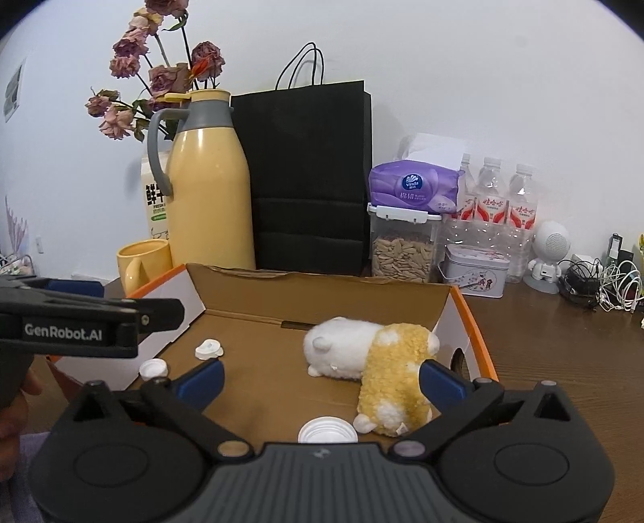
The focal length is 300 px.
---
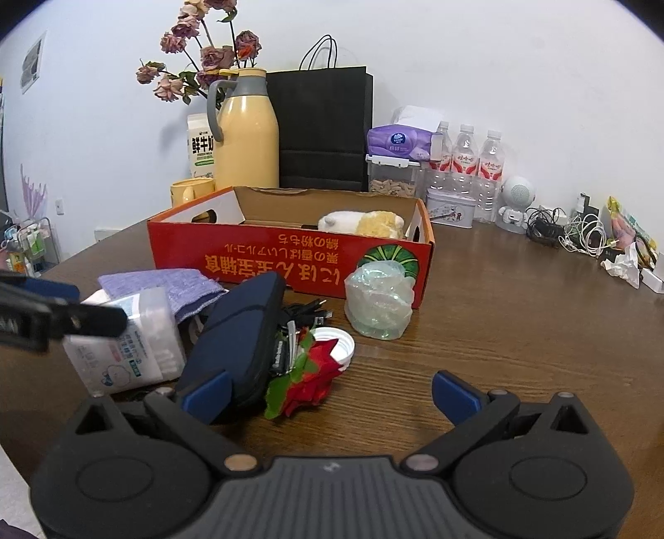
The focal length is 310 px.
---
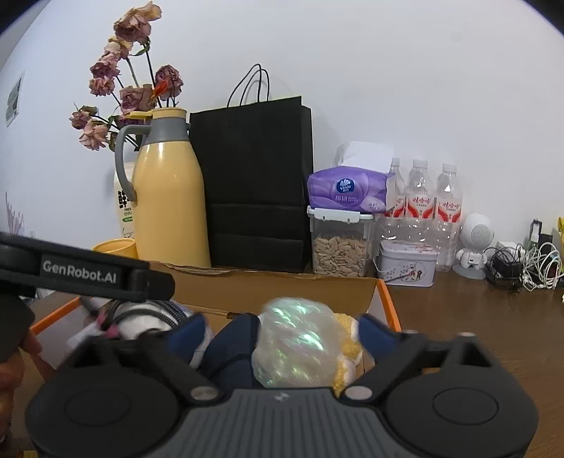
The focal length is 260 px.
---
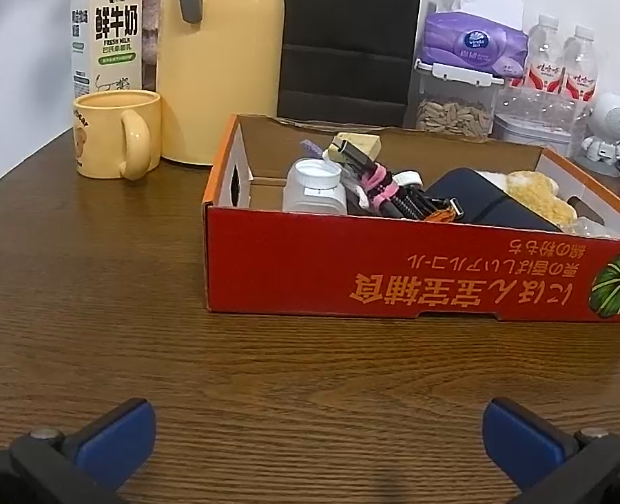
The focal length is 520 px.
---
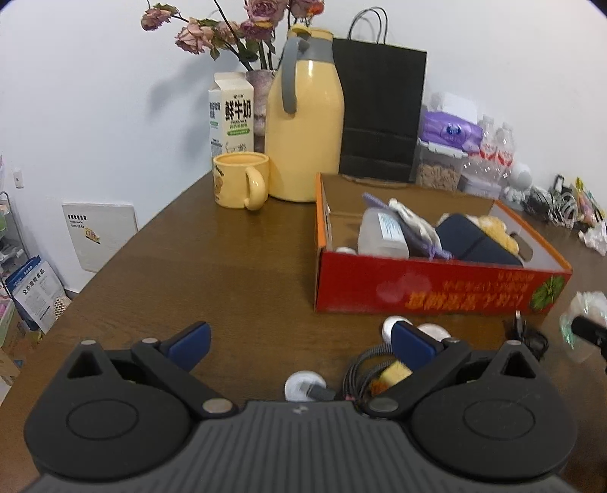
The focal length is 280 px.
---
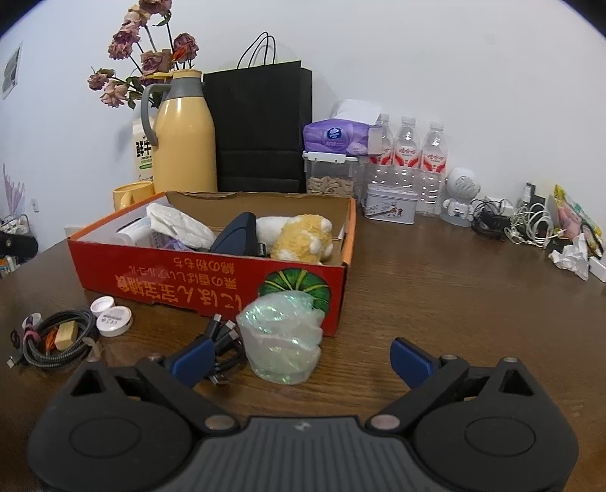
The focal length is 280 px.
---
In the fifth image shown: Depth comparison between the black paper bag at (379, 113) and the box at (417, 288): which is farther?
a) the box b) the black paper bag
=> b
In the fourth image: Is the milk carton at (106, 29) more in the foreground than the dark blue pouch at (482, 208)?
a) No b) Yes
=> a
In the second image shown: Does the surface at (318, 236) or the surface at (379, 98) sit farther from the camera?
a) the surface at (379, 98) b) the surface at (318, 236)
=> a
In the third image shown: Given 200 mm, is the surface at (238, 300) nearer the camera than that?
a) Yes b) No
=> b
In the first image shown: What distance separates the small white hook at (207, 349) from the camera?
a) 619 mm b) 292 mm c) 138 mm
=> b
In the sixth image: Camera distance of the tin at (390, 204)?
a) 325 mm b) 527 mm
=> b
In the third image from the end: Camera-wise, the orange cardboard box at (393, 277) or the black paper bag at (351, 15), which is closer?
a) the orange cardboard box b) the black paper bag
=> a
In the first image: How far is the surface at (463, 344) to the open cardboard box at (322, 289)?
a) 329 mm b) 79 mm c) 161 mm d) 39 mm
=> c
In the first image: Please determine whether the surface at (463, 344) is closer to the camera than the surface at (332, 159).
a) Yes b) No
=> a
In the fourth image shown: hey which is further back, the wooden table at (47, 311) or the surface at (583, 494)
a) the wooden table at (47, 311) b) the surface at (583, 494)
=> a
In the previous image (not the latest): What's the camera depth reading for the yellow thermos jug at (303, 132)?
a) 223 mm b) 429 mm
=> b
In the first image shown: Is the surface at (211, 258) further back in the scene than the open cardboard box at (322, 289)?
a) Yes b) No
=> a
